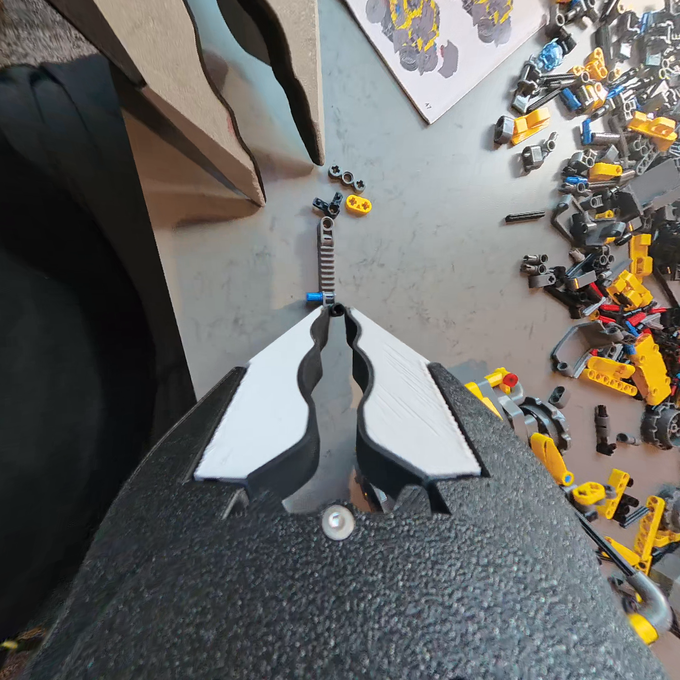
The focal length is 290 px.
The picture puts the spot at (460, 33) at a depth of 182 mm.
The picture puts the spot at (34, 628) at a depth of 207 mm.
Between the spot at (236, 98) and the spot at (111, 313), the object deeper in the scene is the spot at (111, 313).
